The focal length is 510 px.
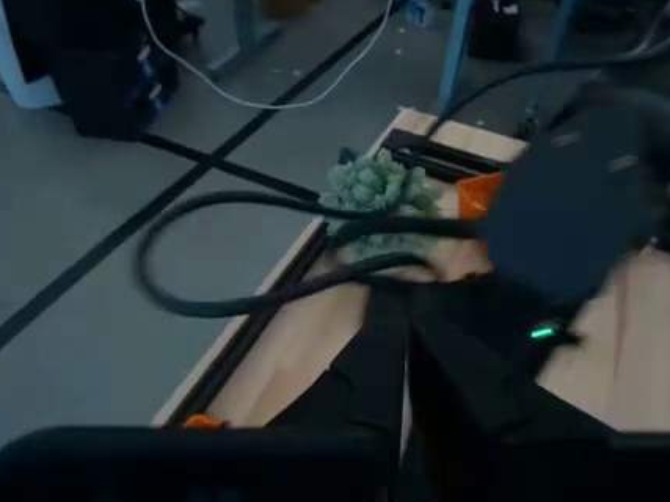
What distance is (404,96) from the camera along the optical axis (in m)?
2.767

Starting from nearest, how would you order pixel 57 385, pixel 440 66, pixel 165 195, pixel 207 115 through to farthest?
pixel 57 385 → pixel 165 195 → pixel 207 115 → pixel 440 66

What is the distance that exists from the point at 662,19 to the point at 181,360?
56.35 inches

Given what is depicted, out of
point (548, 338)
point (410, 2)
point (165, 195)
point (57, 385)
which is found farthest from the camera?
point (410, 2)

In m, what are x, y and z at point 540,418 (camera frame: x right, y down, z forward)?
(0.025, 0.020, 0.060)

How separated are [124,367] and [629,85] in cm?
148.8

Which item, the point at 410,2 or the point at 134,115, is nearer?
the point at 134,115

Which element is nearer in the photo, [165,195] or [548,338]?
[548,338]

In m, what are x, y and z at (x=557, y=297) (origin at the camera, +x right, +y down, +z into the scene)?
(0.088, 0.018, 0.195)

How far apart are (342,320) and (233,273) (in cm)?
120.3

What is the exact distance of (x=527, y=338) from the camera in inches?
10.36

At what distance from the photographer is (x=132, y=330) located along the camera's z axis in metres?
1.575

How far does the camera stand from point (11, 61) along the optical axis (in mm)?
2298

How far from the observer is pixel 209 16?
129.92 inches

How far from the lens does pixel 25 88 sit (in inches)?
94.82

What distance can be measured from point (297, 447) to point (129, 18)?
99.92 inches

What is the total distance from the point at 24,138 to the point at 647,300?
250.2 cm

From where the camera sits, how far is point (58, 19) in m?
1.984

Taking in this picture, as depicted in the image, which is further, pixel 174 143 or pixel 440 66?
pixel 440 66

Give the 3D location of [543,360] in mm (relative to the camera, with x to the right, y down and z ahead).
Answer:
(114, 59, 270)

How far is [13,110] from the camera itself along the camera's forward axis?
2.475 m

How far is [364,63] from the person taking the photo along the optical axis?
119.11 inches

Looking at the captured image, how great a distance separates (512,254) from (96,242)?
1.892 meters
